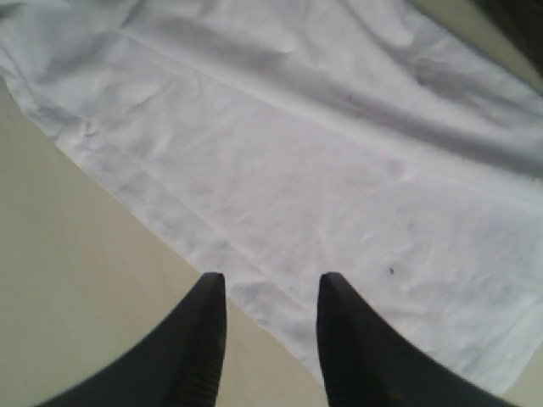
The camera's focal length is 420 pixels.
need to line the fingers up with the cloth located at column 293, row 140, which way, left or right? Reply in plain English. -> Horizontally, the cloth located at column 293, row 140 is offset from the gripper to the right.
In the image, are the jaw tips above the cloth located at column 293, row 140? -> No.
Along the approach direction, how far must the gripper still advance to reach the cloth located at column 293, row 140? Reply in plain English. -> Ignoring sideways offset, the cloth located at column 293, row 140 is ahead of the fingertips along the approach axis by 14.9 centimeters.
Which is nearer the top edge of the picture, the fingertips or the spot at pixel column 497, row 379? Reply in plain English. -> The fingertips are nearer the top of the picture than the spot at pixel column 497, row 379.
